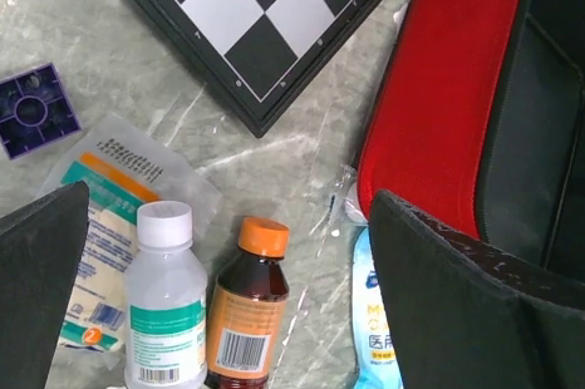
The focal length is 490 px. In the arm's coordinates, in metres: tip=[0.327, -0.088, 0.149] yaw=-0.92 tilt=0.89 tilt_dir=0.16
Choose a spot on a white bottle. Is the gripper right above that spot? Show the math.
White bottle: pixel (166, 277)
Going straight down, the gripper lands at: (116, 144)
Error right in the image ≈ 0.018 m
Error up in the image ≈ -0.066 m
Image right, in the arm's axes = (cos(yaw), sin(yaw)) = (cos(-0.92), sin(-0.92)) = (0.606, -0.796)
Image up, in the arm's axes = (-sin(yaw), cos(yaw)) = (0.796, 0.606)
Move = error right × image right + error up × image up = 0.018 × (0.606, -0.796) + (-0.066) × (0.796, 0.606) = (-0.042, -0.054) m
Goal = tip + move = (0.327, -0.088) + (-0.042, -0.054) = (0.285, -0.142) m
Distance to move = √((-0.042)² + (-0.054)²) = 0.068 m
Lined up (within 0.02 m)? 0.068 ≥ 0.02, so no
